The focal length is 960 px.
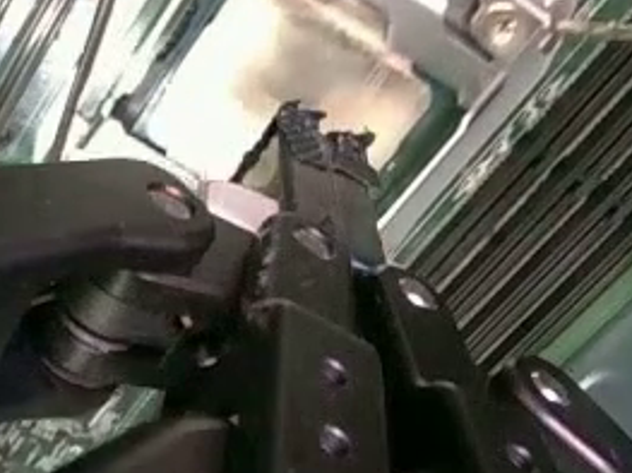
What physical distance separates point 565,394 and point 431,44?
78 millimetres

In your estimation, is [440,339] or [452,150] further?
[452,150]

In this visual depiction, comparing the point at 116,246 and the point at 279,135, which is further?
the point at 279,135

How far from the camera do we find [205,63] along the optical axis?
0.175 m

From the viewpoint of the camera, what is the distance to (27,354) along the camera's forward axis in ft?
0.337

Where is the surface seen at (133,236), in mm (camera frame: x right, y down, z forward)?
(-20, 0, 103)

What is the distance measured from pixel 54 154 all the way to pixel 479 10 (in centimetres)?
8.6

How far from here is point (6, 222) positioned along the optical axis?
92 millimetres

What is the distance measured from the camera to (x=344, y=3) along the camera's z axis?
0.171 meters

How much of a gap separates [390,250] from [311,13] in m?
0.057

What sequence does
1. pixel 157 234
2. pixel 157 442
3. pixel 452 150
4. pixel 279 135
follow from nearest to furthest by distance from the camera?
pixel 157 442, pixel 157 234, pixel 279 135, pixel 452 150

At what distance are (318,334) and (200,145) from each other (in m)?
0.093

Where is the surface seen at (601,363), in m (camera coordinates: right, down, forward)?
(0.063, 0.028, 0.217)

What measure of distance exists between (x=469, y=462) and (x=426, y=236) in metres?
0.113

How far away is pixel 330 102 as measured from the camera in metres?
0.180

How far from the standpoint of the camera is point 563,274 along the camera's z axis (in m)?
0.209

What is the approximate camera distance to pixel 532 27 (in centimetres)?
17.8

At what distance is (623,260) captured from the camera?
0.682ft

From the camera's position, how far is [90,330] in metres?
0.104

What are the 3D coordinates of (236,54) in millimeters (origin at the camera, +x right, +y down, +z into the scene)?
(-15, -33, 174)

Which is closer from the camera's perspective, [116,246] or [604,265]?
[116,246]

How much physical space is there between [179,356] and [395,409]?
0.085 ft

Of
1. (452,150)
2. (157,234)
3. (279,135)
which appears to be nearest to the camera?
(157,234)
